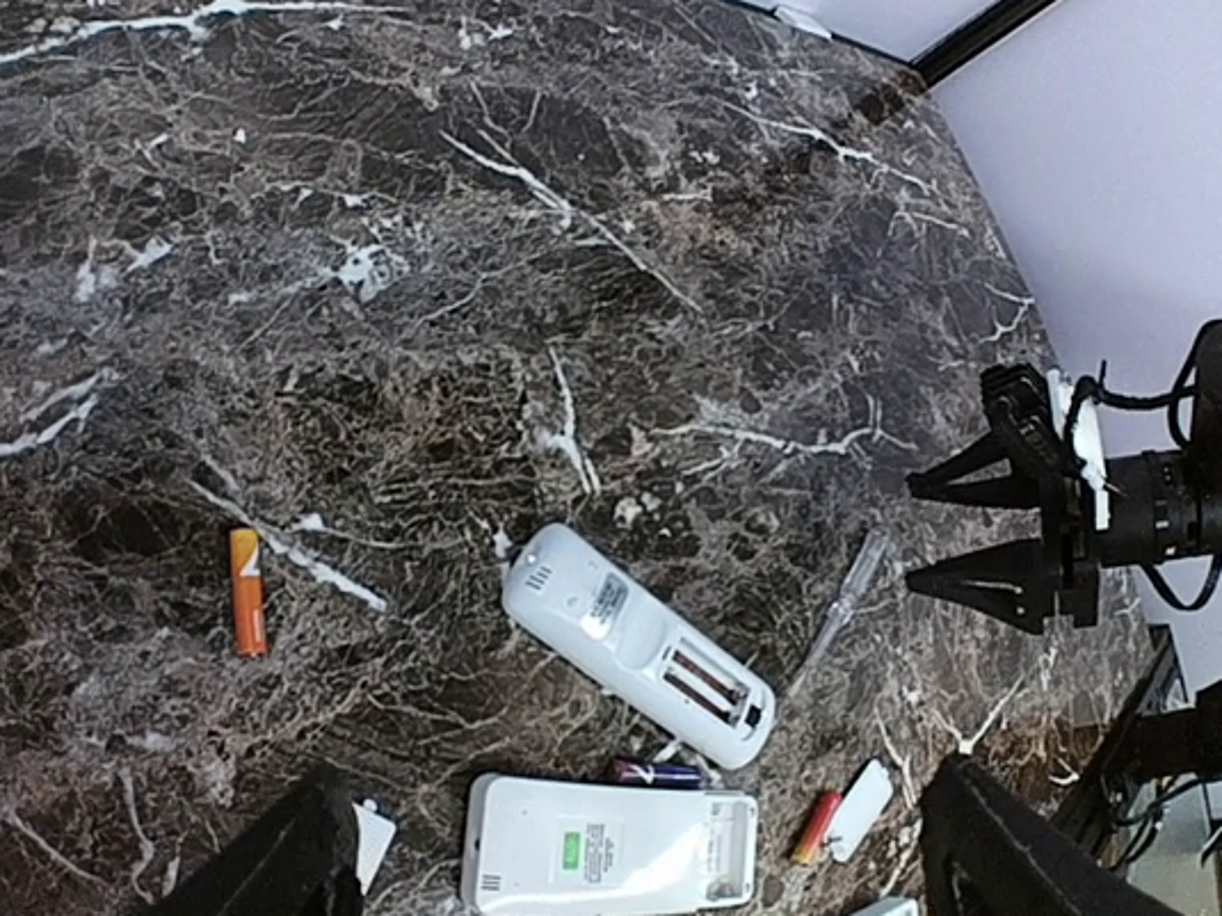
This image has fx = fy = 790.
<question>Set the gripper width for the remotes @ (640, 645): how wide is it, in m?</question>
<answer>0.042 m</answer>
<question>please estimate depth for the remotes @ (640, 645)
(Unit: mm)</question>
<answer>308 mm</answer>
